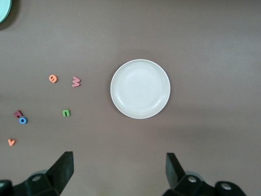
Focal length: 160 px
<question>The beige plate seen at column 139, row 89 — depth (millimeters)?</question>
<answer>543 millimeters.</answer>
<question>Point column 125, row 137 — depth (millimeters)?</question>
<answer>579 millimeters.</answer>
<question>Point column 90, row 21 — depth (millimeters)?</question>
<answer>511 millimeters.</answer>
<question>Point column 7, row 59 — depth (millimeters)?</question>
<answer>538 millimeters.</answer>
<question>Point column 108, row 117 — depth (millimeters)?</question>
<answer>567 millimeters.</answer>
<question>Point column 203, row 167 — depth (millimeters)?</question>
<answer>594 millimeters.</answer>
